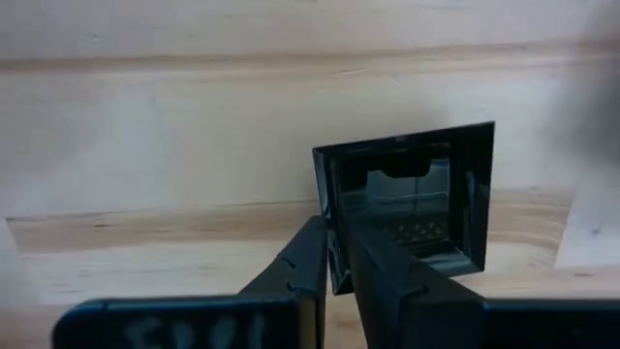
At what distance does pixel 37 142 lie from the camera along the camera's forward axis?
114 mm

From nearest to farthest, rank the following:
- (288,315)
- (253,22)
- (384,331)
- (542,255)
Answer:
(288,315), (384,331), (253,22), (542,255)

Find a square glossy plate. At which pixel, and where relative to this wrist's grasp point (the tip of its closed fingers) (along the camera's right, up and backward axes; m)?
[417, 203], offset (0.030, 0.009, -0.011)

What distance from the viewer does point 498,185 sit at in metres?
0.130

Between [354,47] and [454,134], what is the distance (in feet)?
0.153

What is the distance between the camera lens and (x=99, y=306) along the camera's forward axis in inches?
1.39

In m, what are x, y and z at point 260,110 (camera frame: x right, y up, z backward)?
(-0.019, 0.024, -0.114)

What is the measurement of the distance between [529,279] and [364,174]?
10.6 centimetres

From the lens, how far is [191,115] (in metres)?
0.113

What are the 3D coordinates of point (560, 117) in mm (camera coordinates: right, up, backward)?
(96, 23, -121)

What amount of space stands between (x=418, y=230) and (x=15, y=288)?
175 millimetres

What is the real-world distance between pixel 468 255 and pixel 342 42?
0.096m

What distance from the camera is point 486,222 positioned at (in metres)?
0.123

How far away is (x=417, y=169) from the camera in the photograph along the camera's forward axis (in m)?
0.115

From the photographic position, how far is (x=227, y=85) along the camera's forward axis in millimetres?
110

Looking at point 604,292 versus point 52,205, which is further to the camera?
point 604,292

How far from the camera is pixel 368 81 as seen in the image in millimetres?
112

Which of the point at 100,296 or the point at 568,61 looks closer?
the point at 568,61
